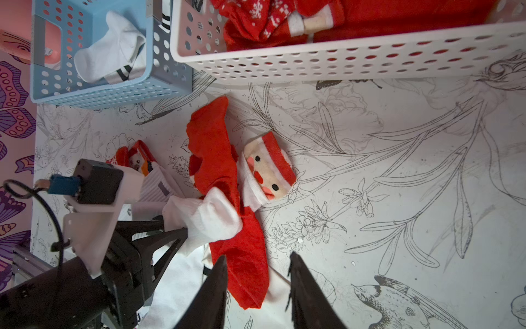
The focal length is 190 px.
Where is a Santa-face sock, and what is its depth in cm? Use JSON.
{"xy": [270, 170], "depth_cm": 21.5}
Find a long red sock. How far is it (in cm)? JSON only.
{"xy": [213, 147], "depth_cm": 22.2}
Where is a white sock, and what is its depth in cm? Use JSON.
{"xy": [210, 217], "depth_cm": 22.2}
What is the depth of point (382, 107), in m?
0.196
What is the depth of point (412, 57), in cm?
14.2
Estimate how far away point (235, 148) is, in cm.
26.1
